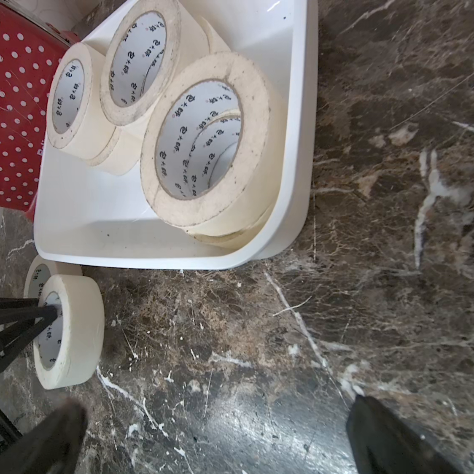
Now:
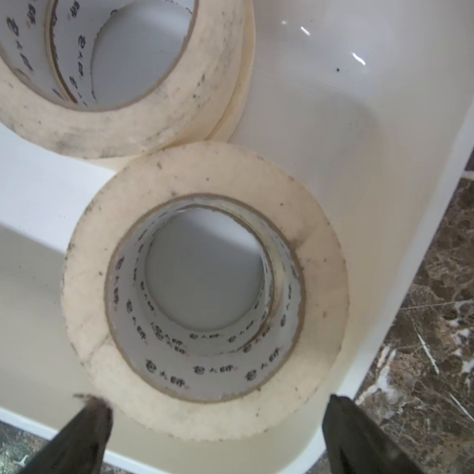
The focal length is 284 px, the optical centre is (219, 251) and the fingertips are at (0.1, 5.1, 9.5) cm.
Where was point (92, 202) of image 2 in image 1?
[145, 133]
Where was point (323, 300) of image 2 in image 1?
[249, 91]
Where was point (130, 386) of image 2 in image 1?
[171, 205]
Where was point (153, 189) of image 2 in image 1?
[165, 107]
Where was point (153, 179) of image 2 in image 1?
[164, 103]
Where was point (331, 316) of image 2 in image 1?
[257, 96]
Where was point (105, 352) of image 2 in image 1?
[159, 195]
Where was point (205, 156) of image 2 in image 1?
[180, 77]
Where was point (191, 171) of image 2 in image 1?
[176, 88]
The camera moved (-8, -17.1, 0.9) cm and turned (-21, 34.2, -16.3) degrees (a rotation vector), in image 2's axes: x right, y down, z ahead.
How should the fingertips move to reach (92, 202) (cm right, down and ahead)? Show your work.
In image 1: (145, 133)
Lens distortion: small
Without the rotation = (145, 133) rotated by (21, -34.2, 16.3) degrees = (-87, -211)
Disparity in y = -211 - 202 = -413 px
Pixels from centre = -211 - 251 = -462 px
Depth = (focal length * move down - pixels from centre * move ahead) / disparity = (284 * (-17.1) - (-462) * 0.9) / (-413) = (-4856.4 - (-415.8)) / (-413) = -4440.6 / (-413) = 10.8 cm
Right of the camera: about -4.8 cm
Down from the camera: about -1.7 cm
Offset = (right, down, depth) - fingertips = (-4.8, -1.7, 10.8) - (0.1, 5.1, 9.5) = (-4.9, -6.8, 1.3) cm
Between the fingers? no
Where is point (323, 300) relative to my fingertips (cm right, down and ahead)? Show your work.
In image 1: (249, 91)
Lens distortion: small
Without the rotation = (249, 91) rotated by (21, -34.2, 16.3) degrees = (135, -122)
Disparity in y = -122 - 300 = -422 px
Pixels from centre = -122 - 251 = -373 px
Depth = (focal length * move down - pixels from centre * move ahead) / disparity = (284 * (-17.1) - (-373) * 0.9) / (-422) = (-4856.4 - (-335.7)) / (-422) = -4520.7 / (-422) = 10.7 cm
Right of the camera = (x - centre x) * depth / focal length = (323 - 219) * 10.7 / 284 = 3.9 cm
Down from the camera = (y - centre y) * depth / focal length = (300 - 251) * 10.7 / 284 = 1.8 cm
Offset = (right, down, depth) - fingertips = (3.9, 1.8, 10.7) - (0.1, 5.1, 9.5) = (3.8, -3.3, 1.2) cm
Between the fingers? no
